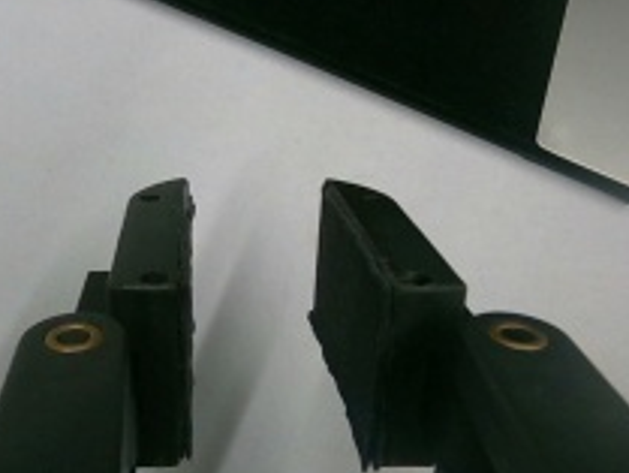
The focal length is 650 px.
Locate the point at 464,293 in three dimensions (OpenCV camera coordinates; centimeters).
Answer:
(1.7, 0.7, 8.0)

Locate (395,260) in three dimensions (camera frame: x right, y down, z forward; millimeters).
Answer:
(10, 3, 84)

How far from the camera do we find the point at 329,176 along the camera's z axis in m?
0.15

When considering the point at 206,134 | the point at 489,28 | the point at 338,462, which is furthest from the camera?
the point at 489,28

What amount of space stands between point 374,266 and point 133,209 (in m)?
0.04

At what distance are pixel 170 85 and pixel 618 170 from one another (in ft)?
0.36

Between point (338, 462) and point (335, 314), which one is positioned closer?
point (335, 314)

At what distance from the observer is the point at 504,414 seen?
2.55 inches

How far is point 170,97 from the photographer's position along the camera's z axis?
148 mm

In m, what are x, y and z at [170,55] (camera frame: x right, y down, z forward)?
(-0.034, -0.043, 0.153)

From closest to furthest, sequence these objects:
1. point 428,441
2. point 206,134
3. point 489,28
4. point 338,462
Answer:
point 428,441 → point 338,462 → point 206,134 → point 489,28

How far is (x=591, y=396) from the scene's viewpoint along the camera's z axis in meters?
0.07

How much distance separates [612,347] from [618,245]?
0.03 m

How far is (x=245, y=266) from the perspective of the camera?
136mm

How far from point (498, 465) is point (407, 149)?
4.14 inches

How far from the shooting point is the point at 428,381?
8.2 cm

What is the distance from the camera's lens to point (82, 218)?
13.0 cm

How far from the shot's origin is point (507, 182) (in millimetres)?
166

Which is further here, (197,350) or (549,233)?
(549,233)

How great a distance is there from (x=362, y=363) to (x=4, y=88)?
10.2cm

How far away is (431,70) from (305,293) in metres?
0.07

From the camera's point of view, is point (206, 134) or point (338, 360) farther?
point (206, 134)

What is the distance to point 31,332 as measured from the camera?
7.1 centimetres
